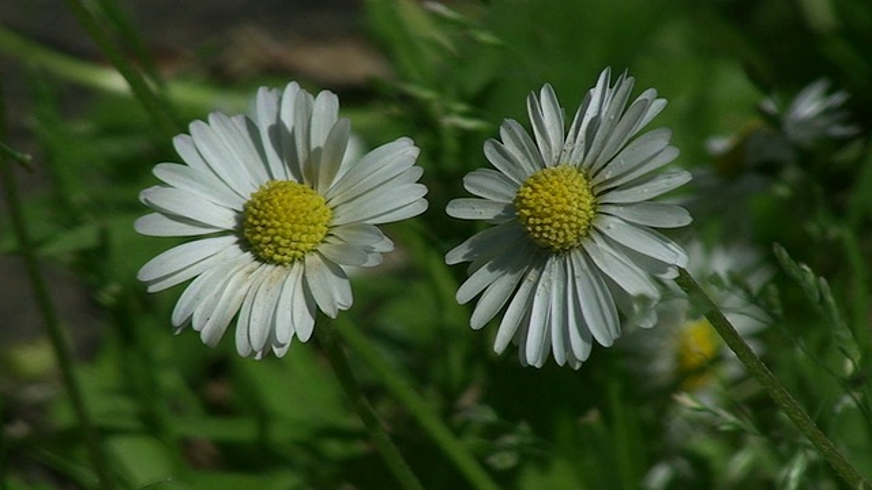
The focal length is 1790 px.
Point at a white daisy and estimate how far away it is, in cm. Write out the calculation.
Position in the image: (571, 223)
Edges: (525, 362), (623, 76)
Apparent span = √((623 - 525)² + (362 - 76)²) = 302 px
True span ≈ 2.4 cm
Depth = focal length × true span / apparent span = 1790 × 2.4 / 302 = 14.2 cm
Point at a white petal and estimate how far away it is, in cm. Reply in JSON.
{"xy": [540, 316], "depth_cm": 14.4}
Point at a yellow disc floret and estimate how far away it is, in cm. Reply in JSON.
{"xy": [285, 221], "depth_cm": 15.3}
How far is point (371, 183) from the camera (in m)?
0.15
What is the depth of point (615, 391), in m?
0.18
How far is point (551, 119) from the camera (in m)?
0.14
